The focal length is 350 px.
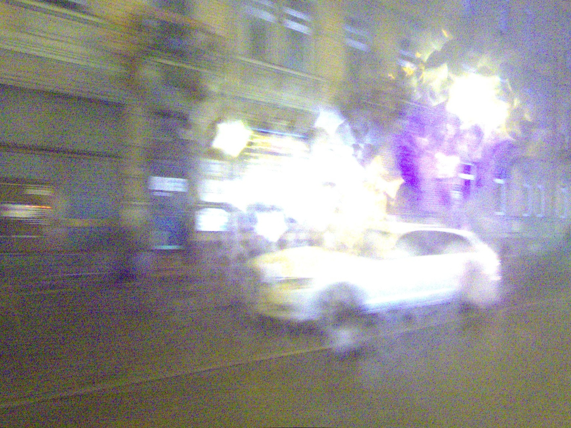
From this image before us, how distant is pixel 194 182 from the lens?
8.62m

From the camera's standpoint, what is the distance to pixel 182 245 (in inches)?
346

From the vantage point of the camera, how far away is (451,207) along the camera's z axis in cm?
1250

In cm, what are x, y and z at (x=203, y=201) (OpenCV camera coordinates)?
(-198, -29, 862)

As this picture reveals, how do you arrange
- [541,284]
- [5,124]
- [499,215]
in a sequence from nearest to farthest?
1. [5,124]
2. [541,284]
3. [499,215]

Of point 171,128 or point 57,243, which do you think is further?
point 171,128

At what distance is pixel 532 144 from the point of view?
1389 cm

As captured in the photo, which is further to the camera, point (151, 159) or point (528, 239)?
point (528, 239)

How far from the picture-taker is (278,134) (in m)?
9.93

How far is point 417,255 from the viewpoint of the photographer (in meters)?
5.60

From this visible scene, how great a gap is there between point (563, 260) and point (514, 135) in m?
4.98

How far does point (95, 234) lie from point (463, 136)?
1270 cm

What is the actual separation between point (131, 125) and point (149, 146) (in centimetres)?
59

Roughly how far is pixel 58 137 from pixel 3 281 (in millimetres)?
2878

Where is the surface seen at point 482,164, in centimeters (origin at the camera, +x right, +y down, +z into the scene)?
(808, -193, 1407)

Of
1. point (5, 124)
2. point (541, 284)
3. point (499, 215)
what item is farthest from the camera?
point (499, 215)

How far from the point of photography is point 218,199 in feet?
28.9

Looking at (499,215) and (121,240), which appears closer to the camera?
(121,240)

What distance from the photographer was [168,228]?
8639 millimetres

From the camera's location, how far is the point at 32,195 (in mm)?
7298

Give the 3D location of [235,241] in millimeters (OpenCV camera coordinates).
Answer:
(-1252, 665, 8916)

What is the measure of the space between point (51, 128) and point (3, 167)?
1123 mm

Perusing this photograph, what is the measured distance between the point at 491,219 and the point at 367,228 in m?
10.8
